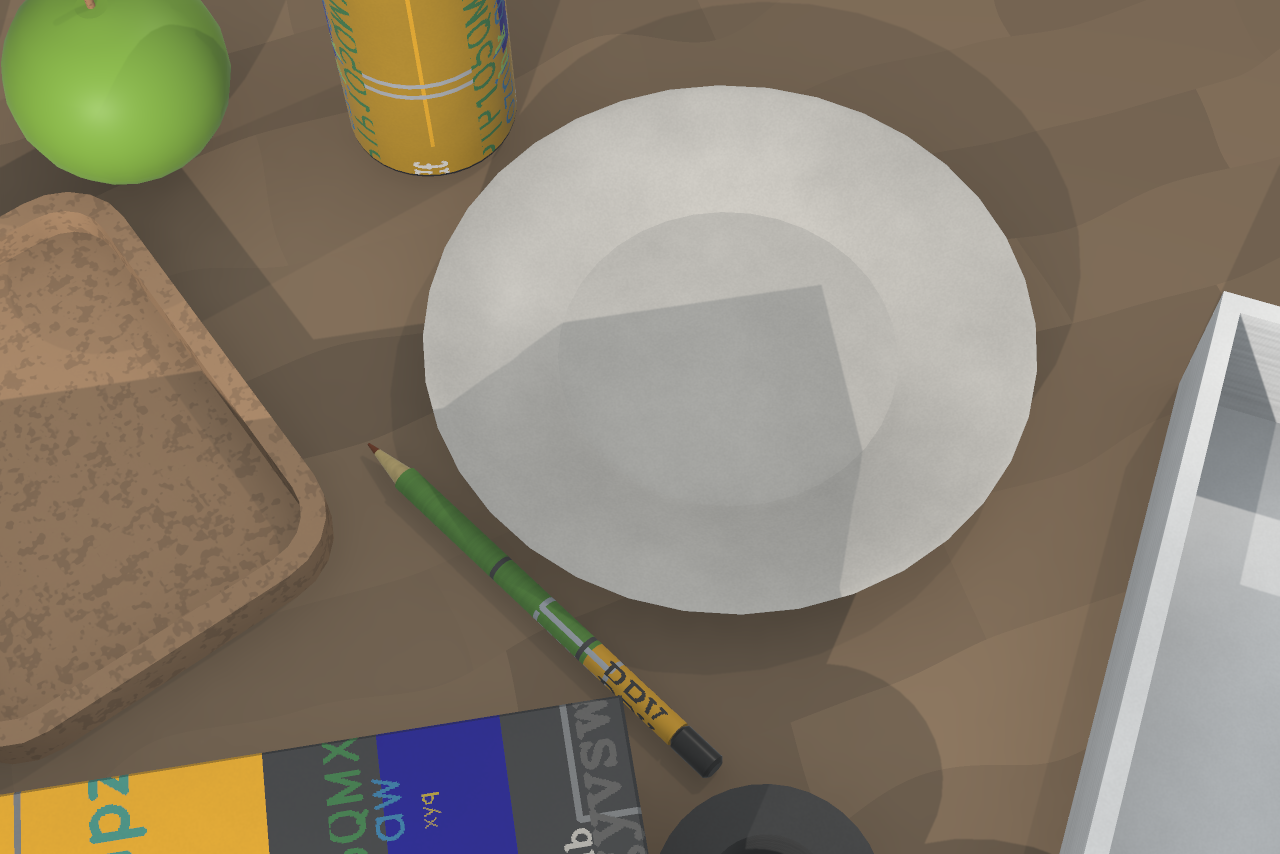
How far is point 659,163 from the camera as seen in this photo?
59.2cm

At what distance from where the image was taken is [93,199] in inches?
23.00

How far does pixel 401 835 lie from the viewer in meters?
0.438

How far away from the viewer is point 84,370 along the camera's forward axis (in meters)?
0.569

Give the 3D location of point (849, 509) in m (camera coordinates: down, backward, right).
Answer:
(0.023, -0.537, 0.059)

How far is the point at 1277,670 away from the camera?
20.51 inches

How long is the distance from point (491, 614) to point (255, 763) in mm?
104

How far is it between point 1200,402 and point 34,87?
13.40 inches

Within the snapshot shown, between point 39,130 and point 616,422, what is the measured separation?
191 millimetres

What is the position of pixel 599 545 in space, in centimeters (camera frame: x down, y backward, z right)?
(3.3, -52.8, -1.1)

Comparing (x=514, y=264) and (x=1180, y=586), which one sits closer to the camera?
(x=1180, y=586)

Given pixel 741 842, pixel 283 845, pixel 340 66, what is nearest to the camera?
pixel 283 845

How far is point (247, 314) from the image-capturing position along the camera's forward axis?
1.906 feet

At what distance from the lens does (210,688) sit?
525 mm

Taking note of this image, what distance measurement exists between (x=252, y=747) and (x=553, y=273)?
165mm

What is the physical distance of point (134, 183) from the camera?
0.589 meters

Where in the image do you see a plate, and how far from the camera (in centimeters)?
(730, 349), 56.9 centimeters
